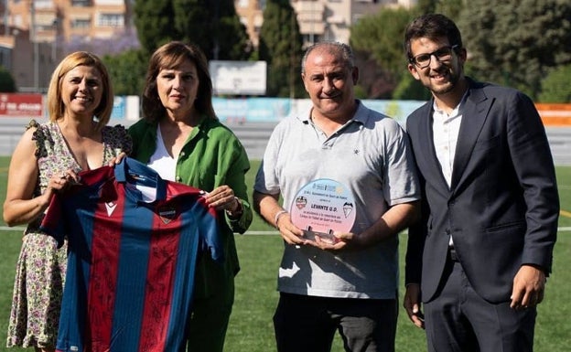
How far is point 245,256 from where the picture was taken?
397 inches

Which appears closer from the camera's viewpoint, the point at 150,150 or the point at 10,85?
the point at 150,150

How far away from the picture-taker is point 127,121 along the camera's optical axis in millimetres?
25078

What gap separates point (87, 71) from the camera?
4.35 metres

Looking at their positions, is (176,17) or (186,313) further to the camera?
(176,17)

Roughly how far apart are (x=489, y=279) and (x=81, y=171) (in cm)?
172

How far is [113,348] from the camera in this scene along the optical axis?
14.4 ft

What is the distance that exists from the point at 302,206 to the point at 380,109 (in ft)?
89.8

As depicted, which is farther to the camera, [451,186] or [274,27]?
[274,27]

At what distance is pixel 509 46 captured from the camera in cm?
4769

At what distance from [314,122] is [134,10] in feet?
139

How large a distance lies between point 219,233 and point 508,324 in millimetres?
1235

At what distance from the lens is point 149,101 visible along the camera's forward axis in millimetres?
4566

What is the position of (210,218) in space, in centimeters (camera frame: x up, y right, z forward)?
(-18, -31, 432)

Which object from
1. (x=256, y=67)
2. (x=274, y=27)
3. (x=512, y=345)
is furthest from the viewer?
(x=274, y=27)

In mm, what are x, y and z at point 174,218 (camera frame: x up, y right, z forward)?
(-182, -470, 4363)

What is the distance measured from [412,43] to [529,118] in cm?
56

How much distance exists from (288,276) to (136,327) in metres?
0.68

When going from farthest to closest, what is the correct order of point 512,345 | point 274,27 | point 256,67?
point 274,27, point 256,67, point 512,345

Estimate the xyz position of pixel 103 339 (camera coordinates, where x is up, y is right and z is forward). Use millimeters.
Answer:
(-697, -773, 4395)

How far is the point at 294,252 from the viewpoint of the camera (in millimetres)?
4449

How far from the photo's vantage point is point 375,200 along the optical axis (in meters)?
4.33

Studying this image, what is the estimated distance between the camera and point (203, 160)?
4.41 metres
